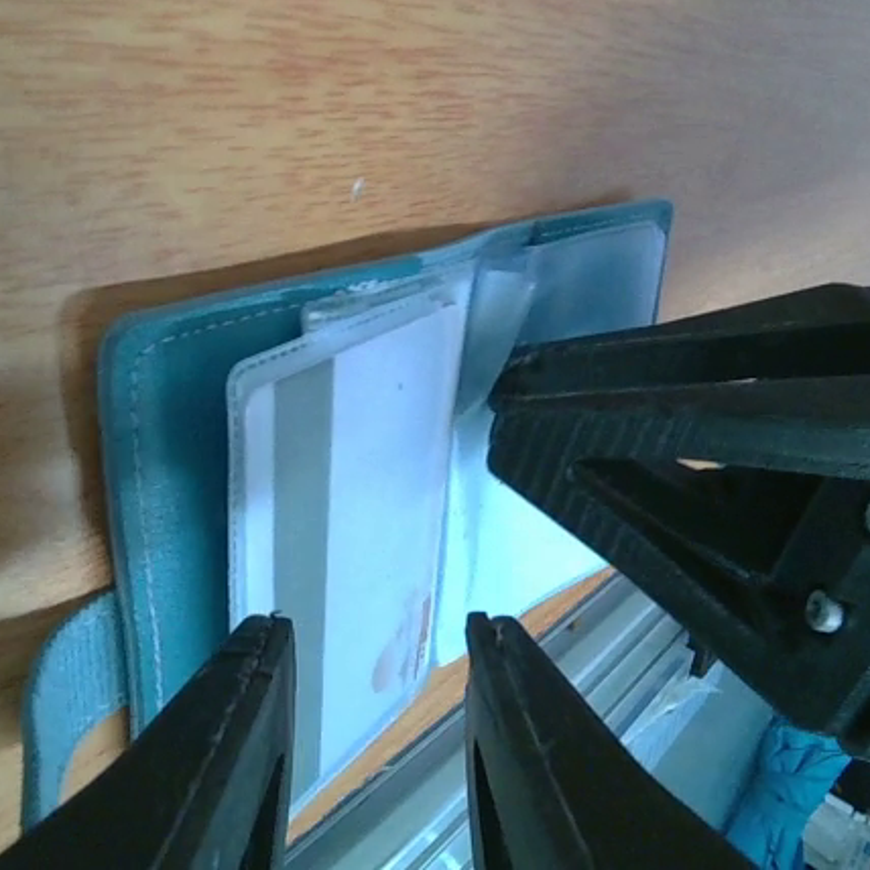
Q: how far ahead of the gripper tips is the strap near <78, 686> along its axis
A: About 0.009 m.
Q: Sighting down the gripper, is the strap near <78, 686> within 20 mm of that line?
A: No.
